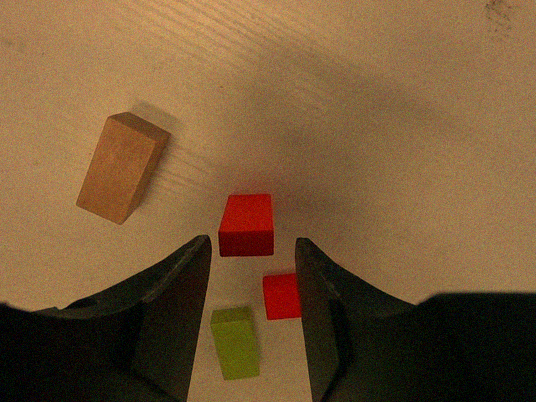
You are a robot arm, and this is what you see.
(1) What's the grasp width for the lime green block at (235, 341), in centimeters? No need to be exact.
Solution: About 3cm.
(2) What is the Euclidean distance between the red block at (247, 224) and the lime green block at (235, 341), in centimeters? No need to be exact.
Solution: About 10cm.
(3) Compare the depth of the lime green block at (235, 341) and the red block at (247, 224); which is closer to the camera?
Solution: The red block.
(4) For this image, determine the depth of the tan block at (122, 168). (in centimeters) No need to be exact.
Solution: About 16cm.
